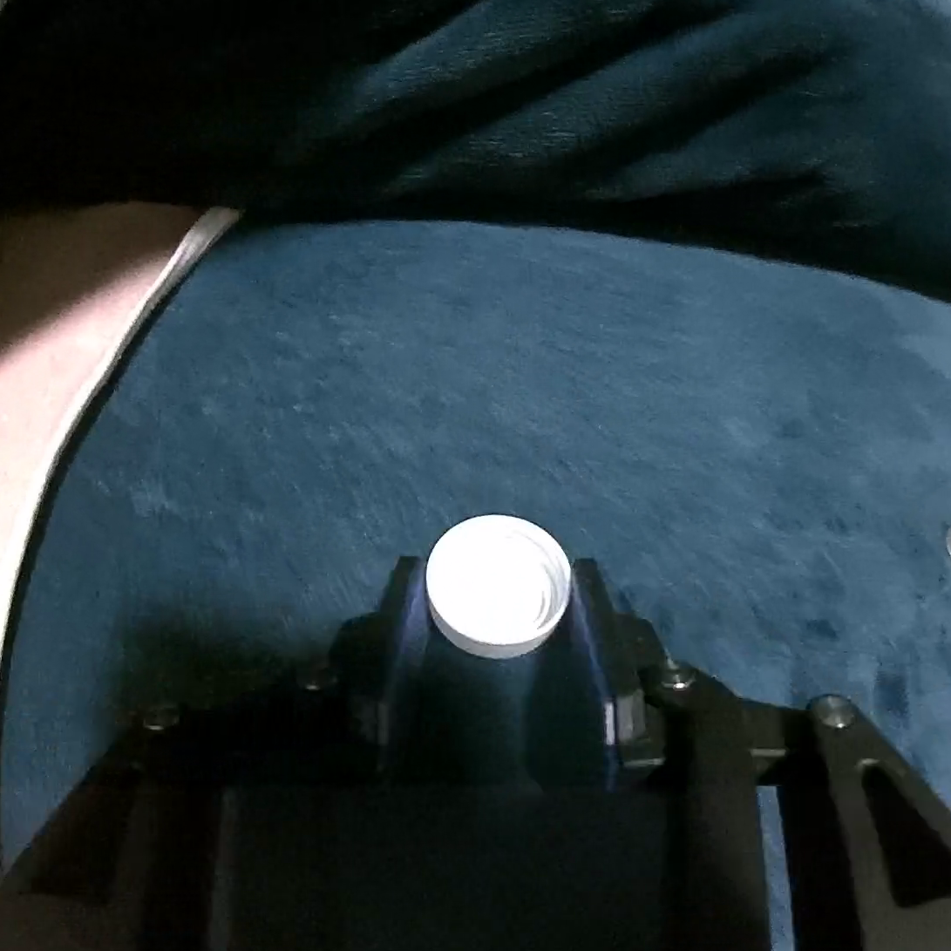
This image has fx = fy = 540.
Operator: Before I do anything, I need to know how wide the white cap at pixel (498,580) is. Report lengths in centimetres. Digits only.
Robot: 3.1
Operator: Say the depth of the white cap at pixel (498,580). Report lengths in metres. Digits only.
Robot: 0.114
